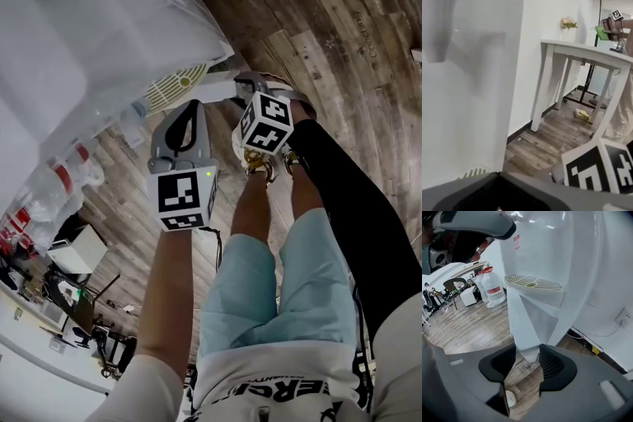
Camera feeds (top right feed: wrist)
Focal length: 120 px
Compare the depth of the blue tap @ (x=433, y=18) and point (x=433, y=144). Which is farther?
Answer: point (x=433, y=144)
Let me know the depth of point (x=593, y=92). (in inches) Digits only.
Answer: 120.7
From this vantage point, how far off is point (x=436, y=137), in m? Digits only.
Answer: 0.102
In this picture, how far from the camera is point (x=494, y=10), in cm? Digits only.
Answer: 9.8
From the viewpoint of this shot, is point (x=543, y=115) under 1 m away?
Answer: nope
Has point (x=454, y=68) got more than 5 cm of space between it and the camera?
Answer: yep
